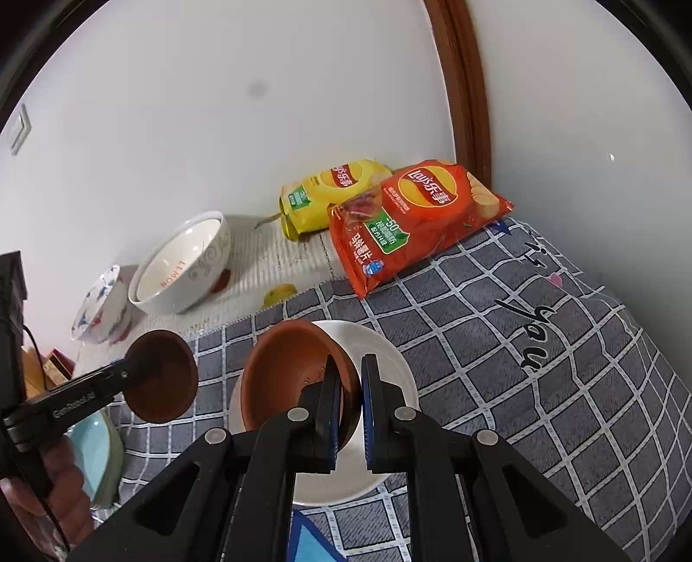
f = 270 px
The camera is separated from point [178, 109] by 27.4 cm.
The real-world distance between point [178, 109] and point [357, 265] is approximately 38.2 cm.
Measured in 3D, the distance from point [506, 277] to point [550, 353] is 9.4 cm.
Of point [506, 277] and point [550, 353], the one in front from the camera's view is point [550, 353].
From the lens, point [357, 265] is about 24.9 cm away.
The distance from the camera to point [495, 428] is 14.7 cm.
